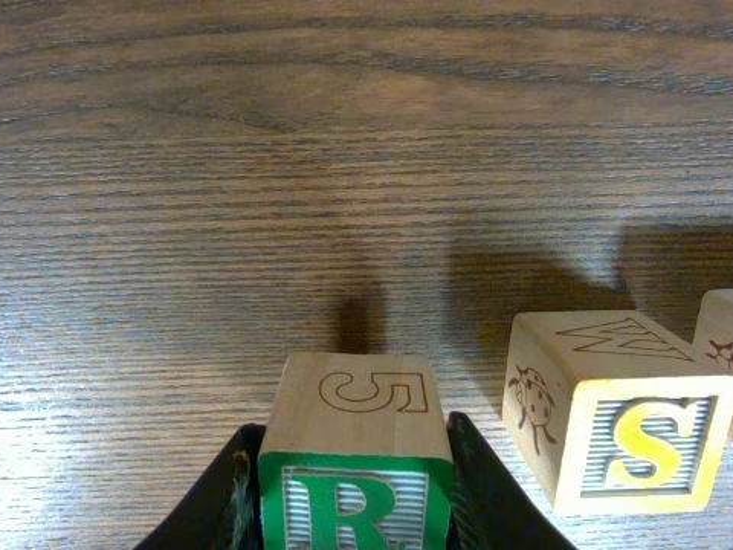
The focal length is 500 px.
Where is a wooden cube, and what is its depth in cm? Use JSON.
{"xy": [353, 463], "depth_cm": 7.6}
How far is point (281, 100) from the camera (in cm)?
10.0
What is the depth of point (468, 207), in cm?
10.8
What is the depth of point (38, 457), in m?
0.12
